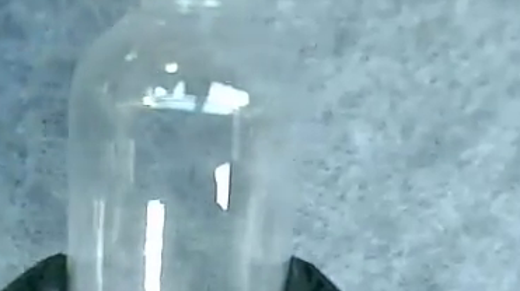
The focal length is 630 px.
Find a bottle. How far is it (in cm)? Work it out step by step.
Position in the image: (178, 216)
Edge pixels: (69, 205), (285, 207)
Span in pixels = sqrt((285 - 69)^2 + (207 - 205)^2) = 216 px
Actual span ≈ 4.6 cm
Depth = focal length * actual span / span in pixels = 630 * 4.6 / 216 = 13.4 cm
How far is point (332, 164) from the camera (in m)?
0.135
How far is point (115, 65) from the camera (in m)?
0.122
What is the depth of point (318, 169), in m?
0.135
